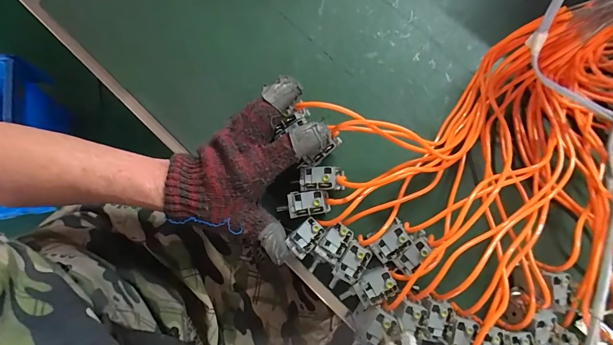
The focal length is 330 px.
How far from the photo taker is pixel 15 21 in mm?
1236

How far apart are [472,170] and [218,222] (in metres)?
0.289

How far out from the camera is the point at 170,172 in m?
0.317

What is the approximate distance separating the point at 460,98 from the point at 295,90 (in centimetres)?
20.4

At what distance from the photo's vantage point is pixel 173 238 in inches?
15.02

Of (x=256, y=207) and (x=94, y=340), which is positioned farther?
(x=256, y=207)

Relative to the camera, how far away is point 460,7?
42.0 centimetres

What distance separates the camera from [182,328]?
37.0cm

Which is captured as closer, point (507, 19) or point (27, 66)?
point (507, 19)

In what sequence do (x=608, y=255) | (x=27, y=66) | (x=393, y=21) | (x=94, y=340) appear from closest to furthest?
(x=94, y=340) < (x=608, y=255) < (x=393, y=21) < (x=27, y=66)

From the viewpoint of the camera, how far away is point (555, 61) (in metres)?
0.321

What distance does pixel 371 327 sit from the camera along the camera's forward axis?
11.74 inches

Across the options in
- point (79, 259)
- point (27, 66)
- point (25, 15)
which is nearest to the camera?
point (79, 259)

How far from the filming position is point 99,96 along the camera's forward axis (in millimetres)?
981

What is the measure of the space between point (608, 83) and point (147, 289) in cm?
57.8

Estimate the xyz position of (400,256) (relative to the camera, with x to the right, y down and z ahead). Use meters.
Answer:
(0.091, 0.082, 0.316)

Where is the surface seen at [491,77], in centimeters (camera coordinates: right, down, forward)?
(21.4, -11.0, 37.7)

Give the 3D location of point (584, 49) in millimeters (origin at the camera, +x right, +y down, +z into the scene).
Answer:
(277, -123, 325)

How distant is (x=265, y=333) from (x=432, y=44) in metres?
0.417

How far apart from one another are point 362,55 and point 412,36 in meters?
0.070

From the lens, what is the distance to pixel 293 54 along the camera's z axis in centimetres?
41.7

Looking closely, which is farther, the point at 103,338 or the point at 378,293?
the point at 378,293

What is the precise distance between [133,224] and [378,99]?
0.331 metres
